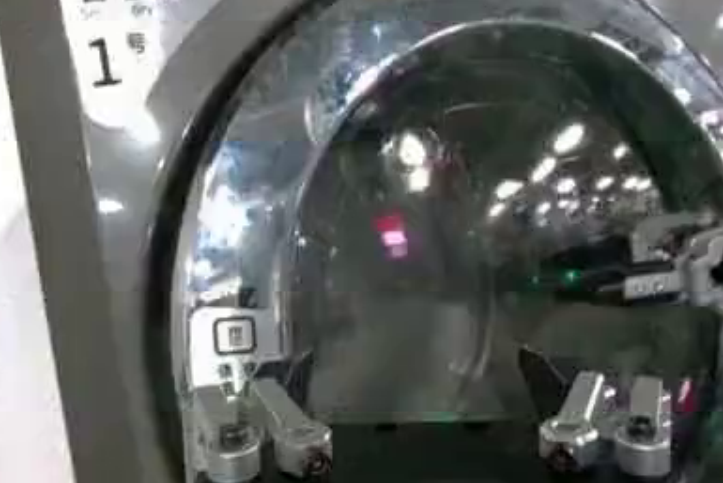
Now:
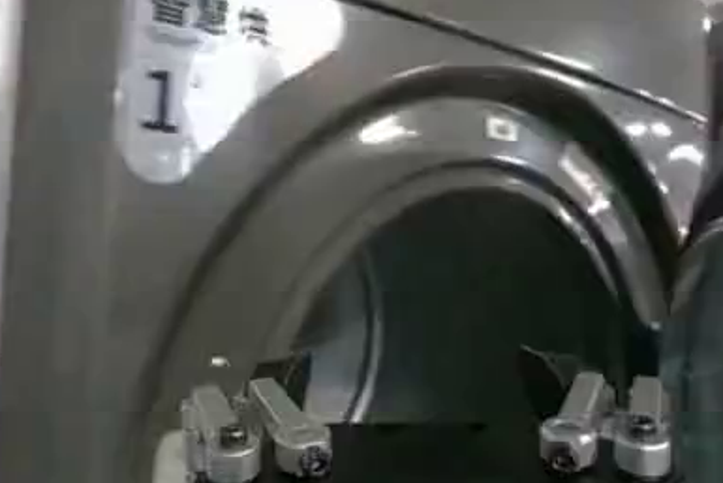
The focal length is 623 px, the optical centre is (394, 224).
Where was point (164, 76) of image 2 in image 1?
[101, 42]
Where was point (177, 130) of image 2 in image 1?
[122, 81]
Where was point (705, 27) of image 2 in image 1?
out of view
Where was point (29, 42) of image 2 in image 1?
[9, 50]
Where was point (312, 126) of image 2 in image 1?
[239, 48]
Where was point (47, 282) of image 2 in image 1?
[62, 220]
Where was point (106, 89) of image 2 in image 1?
[63, 66]
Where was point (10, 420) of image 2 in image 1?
[64, 326]
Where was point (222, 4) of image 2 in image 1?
out of view
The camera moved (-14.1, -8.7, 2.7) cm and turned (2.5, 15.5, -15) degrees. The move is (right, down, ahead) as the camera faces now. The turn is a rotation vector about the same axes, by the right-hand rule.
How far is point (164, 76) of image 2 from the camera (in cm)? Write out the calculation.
Match in image 1: (101, 42)
Lens distortion: small
Corrected for the turn = (101, 42) rotated by (-2.5, -15.5, 15) degrees = (-63, -62)
Parallax in x = -63 - 164 = -227 px
Pixels from centre = -63 - 394 = -457 px
Depth = (focal length · move right - pixels from centre · move ahead) / parallax = (623 · (-14.1) - (-457) · 2.7) / (-227) = (-8784.3 - (-1233.9)) / (-227) = -7550.4 / (-227) = 33.3 cm
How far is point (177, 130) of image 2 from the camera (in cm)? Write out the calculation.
Match in image 1: (122, 81)
Lens distortion: small
Corrected for the turn = (122, 81) rotated by (-2.5, -15.5, 15) degrees = (-50, -12)
Parallax in x = -50 - 177 = -227 px
Pixels from centre = -50 - 394 = -444 px
Depth = (focal length · move right - pixels from centre · move ahead) / parallax = (623 · (-14.1) - (-444) · 2.7) / (-227) = (-8784.3 - (-1198.8)) / (-227) = -7585.5 / (-227) = 33.4 cm
